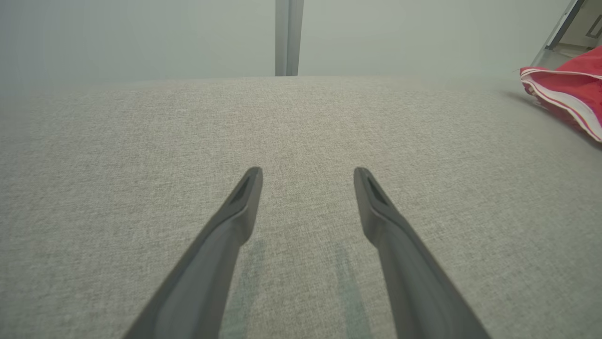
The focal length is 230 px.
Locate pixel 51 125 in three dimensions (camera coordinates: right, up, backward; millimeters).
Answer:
(-232, 30, -197)

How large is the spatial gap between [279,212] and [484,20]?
3.141ft

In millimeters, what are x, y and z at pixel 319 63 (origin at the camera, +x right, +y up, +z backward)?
(48, 281, -669)

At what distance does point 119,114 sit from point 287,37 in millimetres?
485

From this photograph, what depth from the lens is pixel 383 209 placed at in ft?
0.257

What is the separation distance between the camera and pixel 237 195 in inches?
3.37

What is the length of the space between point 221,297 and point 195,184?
107 millimetres

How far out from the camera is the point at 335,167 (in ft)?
0.600

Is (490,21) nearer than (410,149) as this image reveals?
No

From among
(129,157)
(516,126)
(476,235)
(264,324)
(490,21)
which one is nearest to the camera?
(264,324)

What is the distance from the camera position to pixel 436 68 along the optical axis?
2.570ft

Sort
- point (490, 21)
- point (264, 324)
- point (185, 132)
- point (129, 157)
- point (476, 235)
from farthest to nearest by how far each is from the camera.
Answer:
point (490, 21) → point (185, 132) → point (129, 157) → point (476, 235) → point (264, 324)

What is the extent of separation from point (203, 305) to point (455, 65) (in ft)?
3.287

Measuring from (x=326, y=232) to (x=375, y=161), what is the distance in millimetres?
83

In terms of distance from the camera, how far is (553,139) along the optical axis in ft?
0.862

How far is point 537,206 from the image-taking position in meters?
0.174

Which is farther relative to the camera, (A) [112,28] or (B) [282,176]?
(A) [112,28]

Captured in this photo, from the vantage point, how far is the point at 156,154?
0.582 ft

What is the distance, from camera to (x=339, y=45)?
2.129 feet

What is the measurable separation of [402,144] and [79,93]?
0.361 m

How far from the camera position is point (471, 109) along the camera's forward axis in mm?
297

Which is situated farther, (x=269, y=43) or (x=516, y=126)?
(x=269, y=43)

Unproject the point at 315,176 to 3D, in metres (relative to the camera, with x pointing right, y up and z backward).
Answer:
(0.010, -0.013, -0.174)
